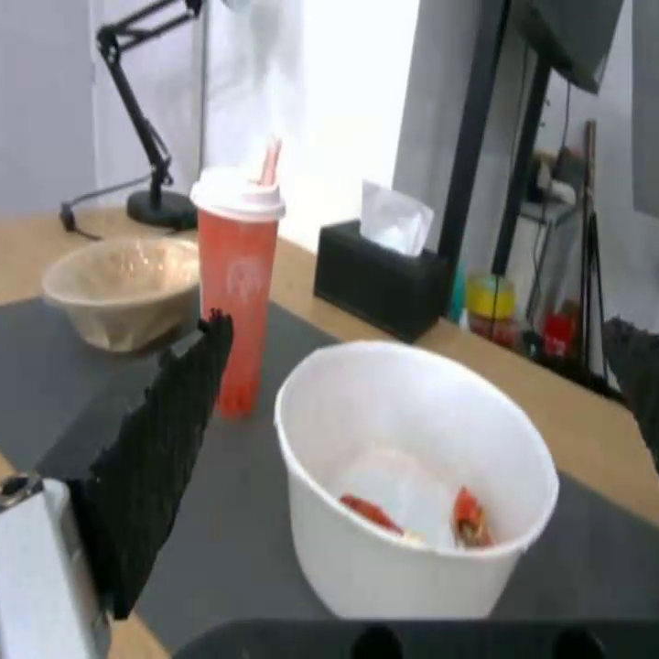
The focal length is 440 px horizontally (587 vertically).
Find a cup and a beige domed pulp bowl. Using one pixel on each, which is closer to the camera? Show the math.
Cup: pixel (241, 211), depth ≈ 41.6 cm
Beige domed pulp bowl: pixel (140, 305), depth ≈ 49.4 cm
Comparison: 41.6 < 49.4
Answer: cup
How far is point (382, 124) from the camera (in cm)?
86.0
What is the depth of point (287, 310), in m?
0.746
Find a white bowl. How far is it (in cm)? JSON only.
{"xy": [390, 424], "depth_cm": 49.4}
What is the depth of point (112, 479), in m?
0.076
